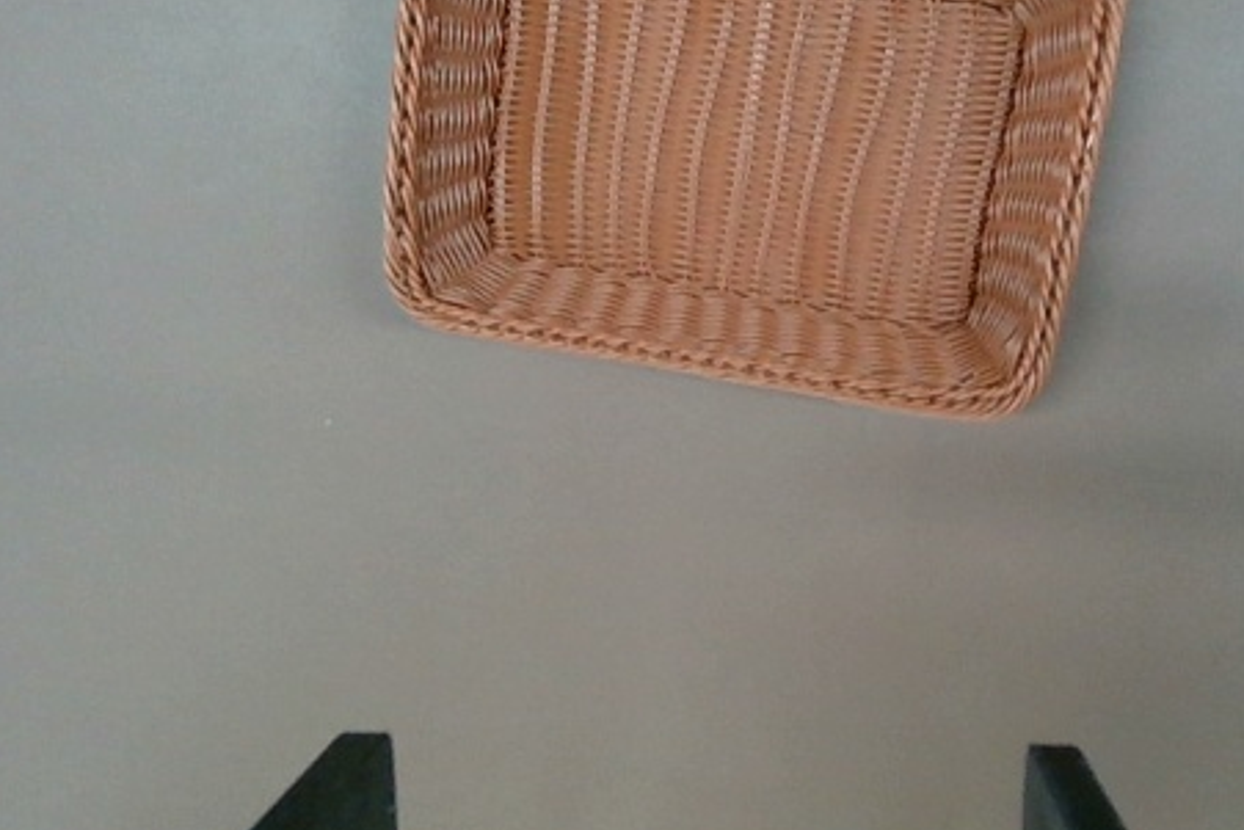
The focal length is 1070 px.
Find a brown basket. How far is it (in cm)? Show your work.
Pixel: (748, 122)
Opposite edges: (398, 60), (1091, 180)
Apparent span = sqrt((1091 - 398)^2 + (180 - 60)^2) = 703 px
Real span: about 34.4 cm
Distance from the camera = focal length * real span / apparent span = 1070 * 34.4 / 703 = 52.4 cm
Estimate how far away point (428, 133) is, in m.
0.54
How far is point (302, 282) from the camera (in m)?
0.61
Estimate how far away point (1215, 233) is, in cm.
58.9
